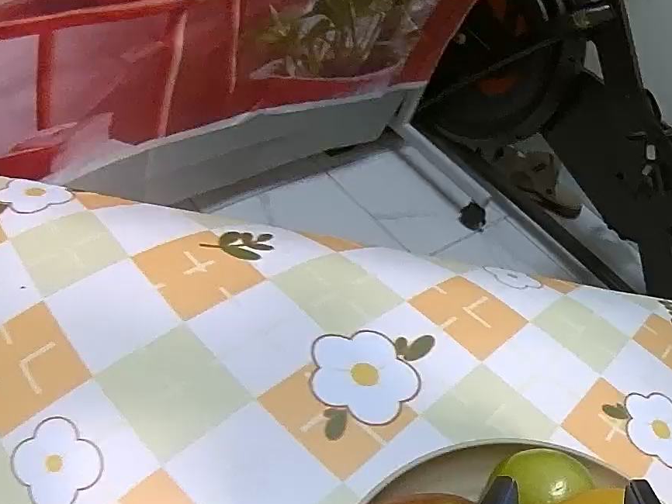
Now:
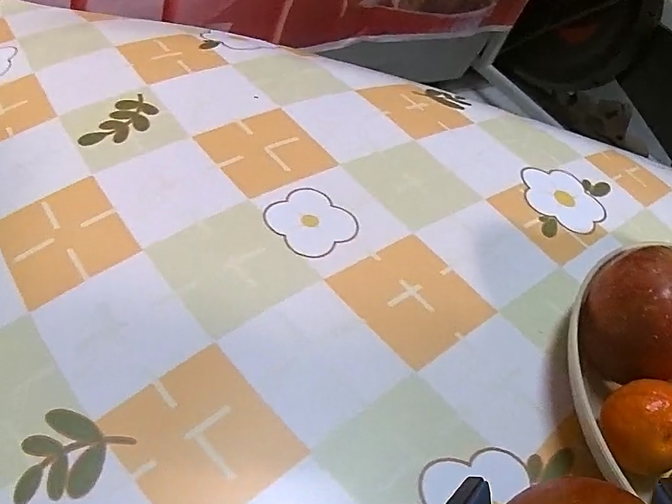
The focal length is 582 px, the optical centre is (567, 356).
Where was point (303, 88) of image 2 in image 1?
[73, 266]
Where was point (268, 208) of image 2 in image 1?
[16, 449]
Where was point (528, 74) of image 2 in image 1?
[449, 130]
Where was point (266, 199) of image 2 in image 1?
[16, 437]
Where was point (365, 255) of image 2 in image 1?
out of view
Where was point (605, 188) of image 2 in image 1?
[427, 344]
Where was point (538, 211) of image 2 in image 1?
[325, 401]
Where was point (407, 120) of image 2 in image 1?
[181, 293]
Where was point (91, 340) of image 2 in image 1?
out of view
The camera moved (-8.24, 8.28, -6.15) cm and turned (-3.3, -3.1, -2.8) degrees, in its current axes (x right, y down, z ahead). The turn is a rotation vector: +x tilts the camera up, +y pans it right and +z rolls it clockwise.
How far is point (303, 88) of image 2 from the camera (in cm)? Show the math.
In image 1: (73, 266)
Lens distortion: too large to triangulate
Depth by eye ≈ 27.9 cm
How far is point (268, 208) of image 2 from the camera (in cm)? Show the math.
In image 1: (16, 449)
Lens distortion: too large to triangulate
Depth by eye ≈ 22.5 cm
